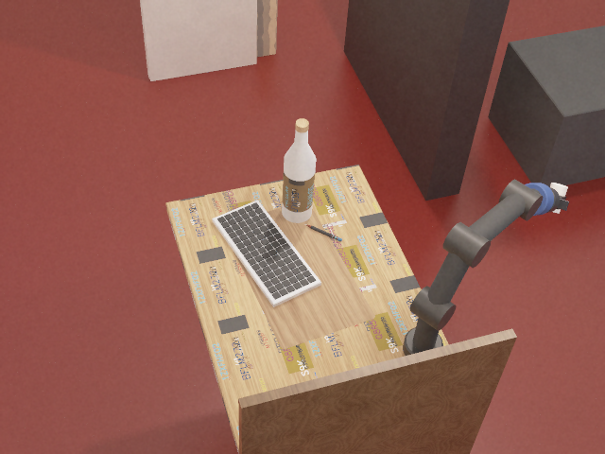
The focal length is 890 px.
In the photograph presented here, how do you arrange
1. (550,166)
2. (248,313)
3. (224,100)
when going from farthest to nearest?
1. (224,100)
2. (550,166)
3. (248,313)

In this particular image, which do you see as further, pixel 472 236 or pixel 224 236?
pixel 224 236

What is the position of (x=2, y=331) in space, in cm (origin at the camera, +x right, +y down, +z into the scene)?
(-94.6, 32.9, 279.8)

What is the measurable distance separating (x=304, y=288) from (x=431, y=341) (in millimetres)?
328

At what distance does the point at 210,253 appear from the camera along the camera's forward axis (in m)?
2.138

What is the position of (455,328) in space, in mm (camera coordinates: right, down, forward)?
(496, 330, 2885)

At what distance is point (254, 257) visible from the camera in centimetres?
211.4

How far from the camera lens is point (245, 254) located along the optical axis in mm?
2119

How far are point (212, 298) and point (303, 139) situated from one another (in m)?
0.422

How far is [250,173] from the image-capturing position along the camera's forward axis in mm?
3301

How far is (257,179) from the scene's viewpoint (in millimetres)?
3284

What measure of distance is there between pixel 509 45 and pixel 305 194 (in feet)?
4.892

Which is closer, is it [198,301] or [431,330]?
[431,330]

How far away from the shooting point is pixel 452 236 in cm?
177.8

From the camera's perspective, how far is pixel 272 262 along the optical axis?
210.7 cm

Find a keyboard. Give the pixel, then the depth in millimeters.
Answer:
(266, 253), 2125 millimeters

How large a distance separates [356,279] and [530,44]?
1.580 m

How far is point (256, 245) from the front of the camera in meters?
2.139
